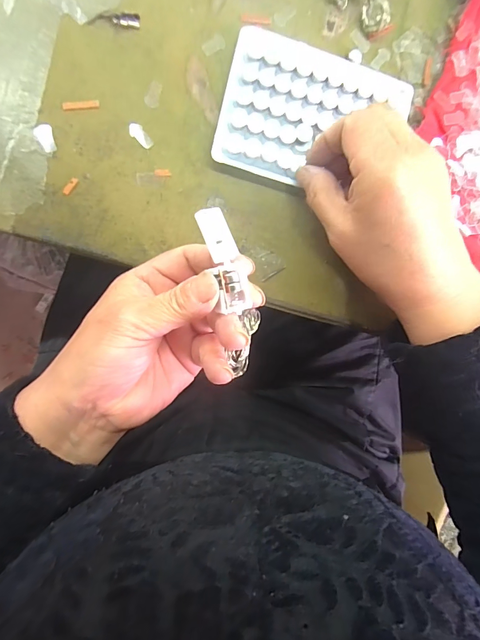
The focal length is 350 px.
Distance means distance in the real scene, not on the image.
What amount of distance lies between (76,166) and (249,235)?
120 mm

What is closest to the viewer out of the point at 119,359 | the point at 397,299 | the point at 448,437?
the point at 119,359

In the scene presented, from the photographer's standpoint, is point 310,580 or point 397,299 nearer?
point 310,580

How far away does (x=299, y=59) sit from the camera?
236mm

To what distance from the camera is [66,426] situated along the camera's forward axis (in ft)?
0.626

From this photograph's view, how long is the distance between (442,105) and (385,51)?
5.8cm

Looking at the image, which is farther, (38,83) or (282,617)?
(38,83)

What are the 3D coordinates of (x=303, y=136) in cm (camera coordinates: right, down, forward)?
(4.4, -12.6, 23.8)

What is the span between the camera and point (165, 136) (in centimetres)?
23.4

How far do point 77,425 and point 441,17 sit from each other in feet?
1.257

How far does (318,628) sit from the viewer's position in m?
0.124

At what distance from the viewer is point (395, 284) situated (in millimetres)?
197

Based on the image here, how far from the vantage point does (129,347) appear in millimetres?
179

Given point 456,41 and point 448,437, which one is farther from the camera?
point 456,41

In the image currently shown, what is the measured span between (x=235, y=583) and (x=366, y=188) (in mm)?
188

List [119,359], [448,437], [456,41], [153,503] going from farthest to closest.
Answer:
[456,41] > [448,437] > [119,359] > [153,503]

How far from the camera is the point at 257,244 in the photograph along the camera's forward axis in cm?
24.5

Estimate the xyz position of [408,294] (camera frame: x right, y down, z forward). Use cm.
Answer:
(9.6, -1.4, 19.6)

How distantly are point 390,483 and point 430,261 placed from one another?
10.75 inches

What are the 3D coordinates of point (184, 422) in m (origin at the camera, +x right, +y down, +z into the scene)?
(-0.051, 0.094, 0.319)

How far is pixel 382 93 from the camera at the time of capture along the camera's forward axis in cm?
24.7

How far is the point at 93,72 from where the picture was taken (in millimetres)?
224

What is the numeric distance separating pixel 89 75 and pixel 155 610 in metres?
0.287
